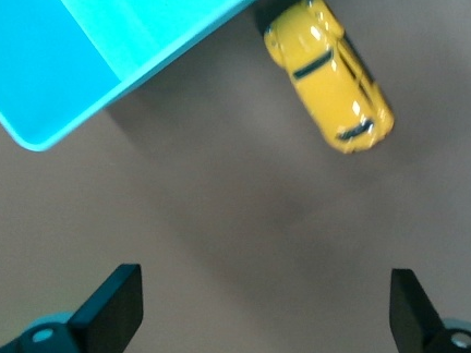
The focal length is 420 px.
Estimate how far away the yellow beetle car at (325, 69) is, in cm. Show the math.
True size ~ 10.4 cm
Edges: (286, 10), (374, 144)
Size in the image = sqrt((374 - 286)**2 + (144 - 10)**2) = 160 px
Depth = focal length * true size / size in the image = 420 * 10.4 / 160 = 27.3 cm
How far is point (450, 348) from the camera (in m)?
0.10
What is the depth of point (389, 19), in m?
0.27
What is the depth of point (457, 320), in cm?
32.6
